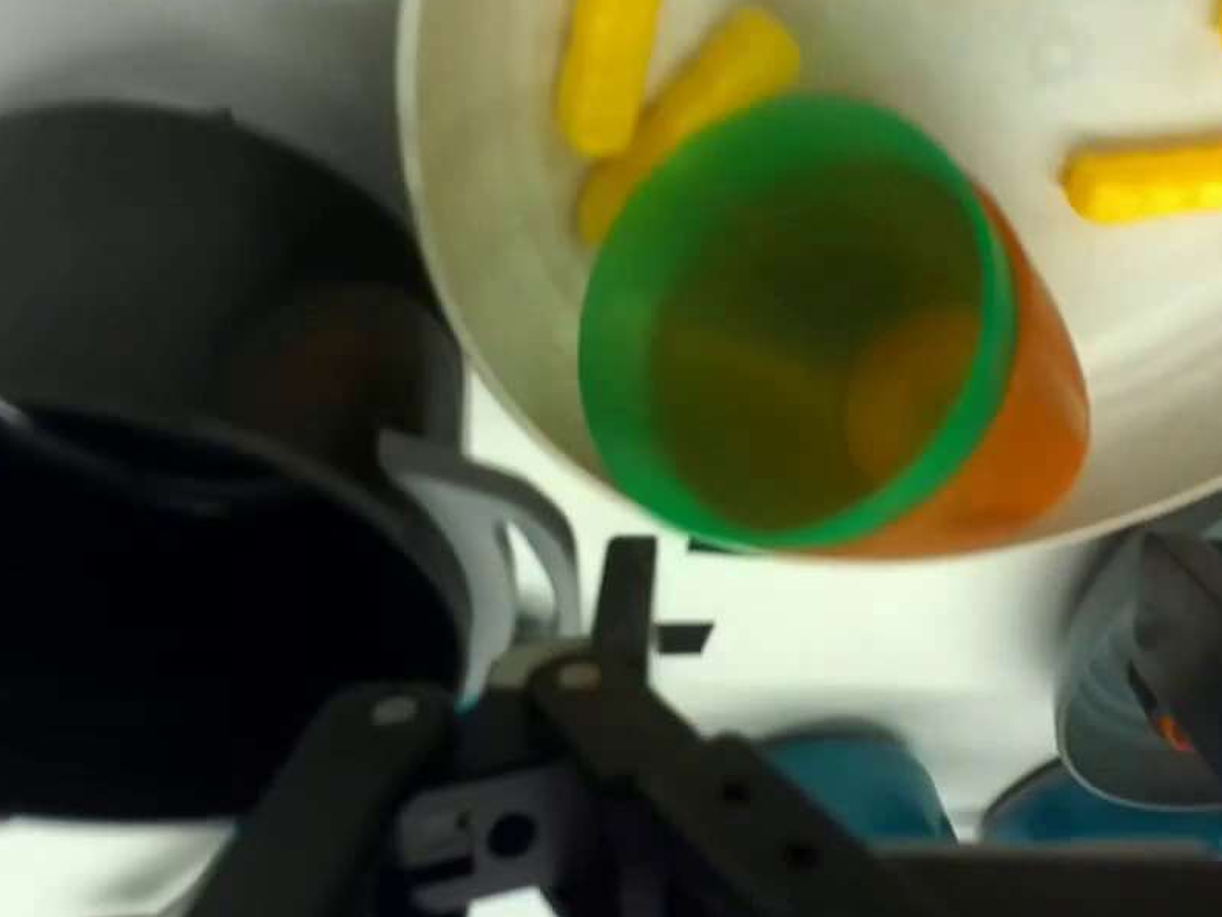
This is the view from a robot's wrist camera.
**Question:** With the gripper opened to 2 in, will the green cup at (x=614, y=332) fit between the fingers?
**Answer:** Nope

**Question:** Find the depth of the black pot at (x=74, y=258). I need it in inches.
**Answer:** 6.8

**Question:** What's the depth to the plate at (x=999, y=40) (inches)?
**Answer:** 8.6

